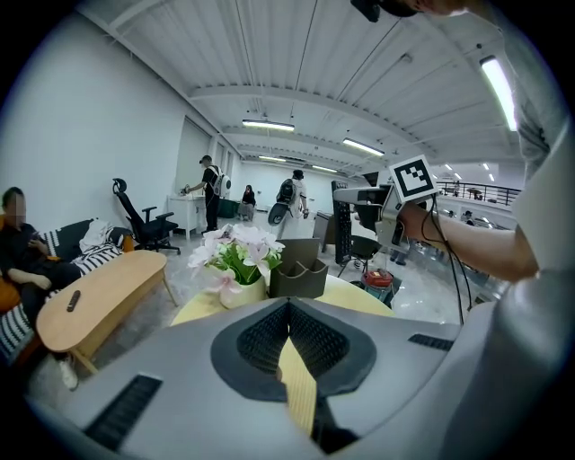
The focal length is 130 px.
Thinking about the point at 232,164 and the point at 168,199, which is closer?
the point at 168,199

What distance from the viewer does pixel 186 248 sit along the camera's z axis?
1.974 metres

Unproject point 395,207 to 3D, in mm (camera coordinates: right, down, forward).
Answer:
(186, -42, 192)

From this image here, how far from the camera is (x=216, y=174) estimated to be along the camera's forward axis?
2428 mm

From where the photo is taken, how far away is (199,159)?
310.8 centimetres

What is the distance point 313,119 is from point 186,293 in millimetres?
3922

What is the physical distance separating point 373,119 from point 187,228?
408.4 centimetres

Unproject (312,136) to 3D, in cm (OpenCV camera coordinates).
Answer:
(77.3, -285.0, 350.4)

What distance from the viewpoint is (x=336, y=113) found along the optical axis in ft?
7.182

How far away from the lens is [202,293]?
0.309 m

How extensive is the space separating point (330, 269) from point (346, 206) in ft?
6.543

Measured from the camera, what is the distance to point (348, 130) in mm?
2747

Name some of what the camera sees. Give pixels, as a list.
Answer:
- container [298, 276]

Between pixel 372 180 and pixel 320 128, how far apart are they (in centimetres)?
326.5

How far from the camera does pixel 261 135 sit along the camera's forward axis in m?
3.488

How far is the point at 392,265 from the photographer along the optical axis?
247.4 centimetres

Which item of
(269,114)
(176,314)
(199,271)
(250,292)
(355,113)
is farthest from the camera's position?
(269,114)

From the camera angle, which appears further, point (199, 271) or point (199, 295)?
point (199, 295)
